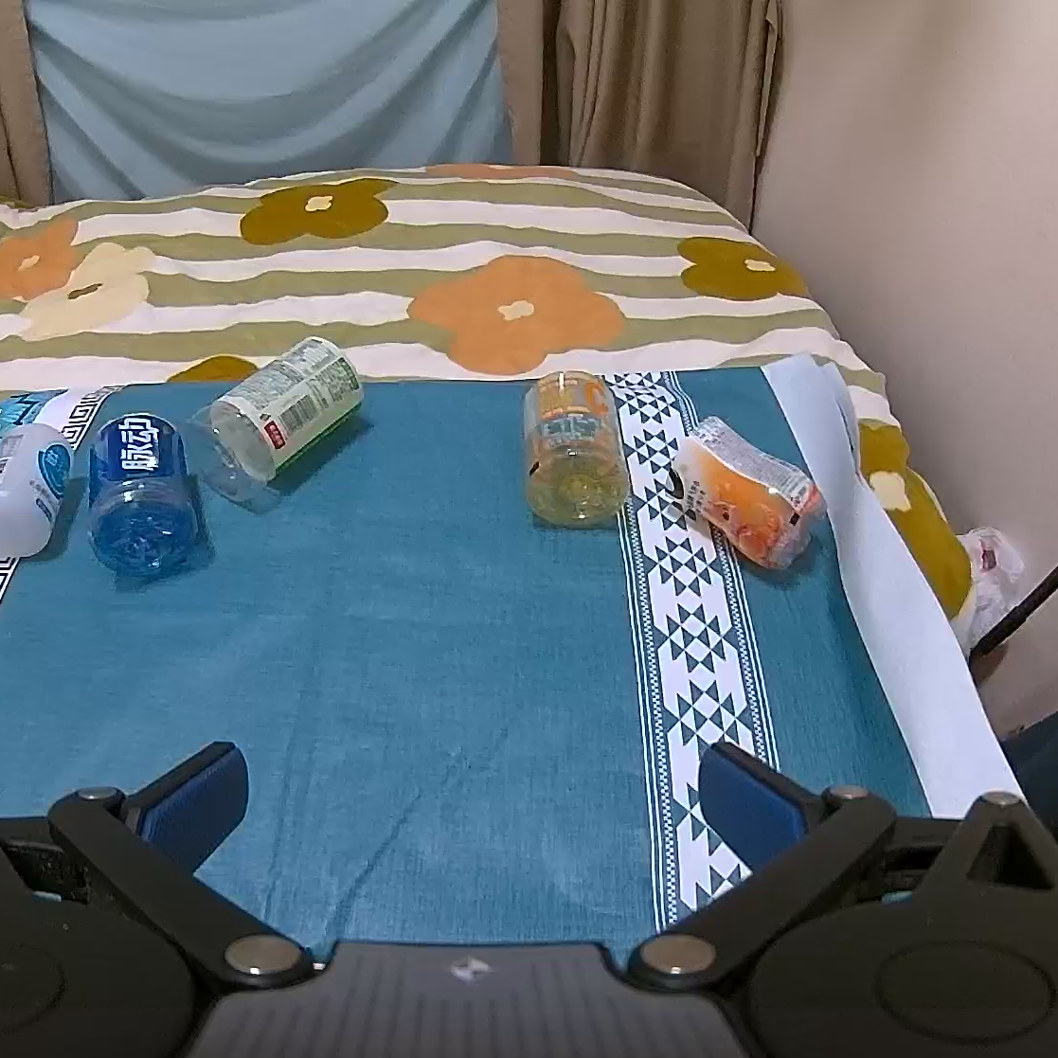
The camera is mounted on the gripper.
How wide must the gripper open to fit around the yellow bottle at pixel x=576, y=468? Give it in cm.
5.6
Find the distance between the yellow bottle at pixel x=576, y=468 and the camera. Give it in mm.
387
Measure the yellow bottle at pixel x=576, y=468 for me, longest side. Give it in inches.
3.8
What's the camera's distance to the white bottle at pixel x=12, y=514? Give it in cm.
38.0
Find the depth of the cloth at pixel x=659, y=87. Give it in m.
1.179
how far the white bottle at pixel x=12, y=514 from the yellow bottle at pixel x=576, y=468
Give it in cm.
34.9
